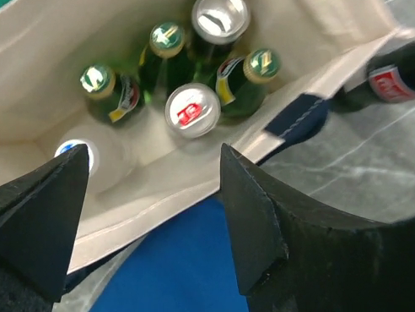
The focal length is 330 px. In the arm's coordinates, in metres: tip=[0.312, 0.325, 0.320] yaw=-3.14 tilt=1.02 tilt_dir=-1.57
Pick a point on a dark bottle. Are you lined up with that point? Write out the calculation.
Dark bottle: at (386, 84)
Spot straight below the gripper: (163, 156)
Error right in the image ≈ 0.225 m
Error up in the image ≈ 0.072 m
Image right, in the arm's axes = (cos(yaw), sin(yaw)) = (cos(-3.14), sin(-3.14)) = (-1.000, -0.002)
Image up, in the arm's axes = (-sin(yaw), cos(yaw)) = (0.002, -1.000)
Move = error right * image right + error up * image up = 0.225 * (-1.000, -0.002) + 0.072 * (0.002, -1.000) = (-0.225, -0.072) m
New position = tip + move = (0.312, 0.325) + (-0.225, -0.072) = (0.087, 0.253) m
Length of the move = sqrt((-0.225)^2 + (-0.072)^2) = 0.236 m
Lined up (within 0.02 m)? 0.236 >= 0.02, so no
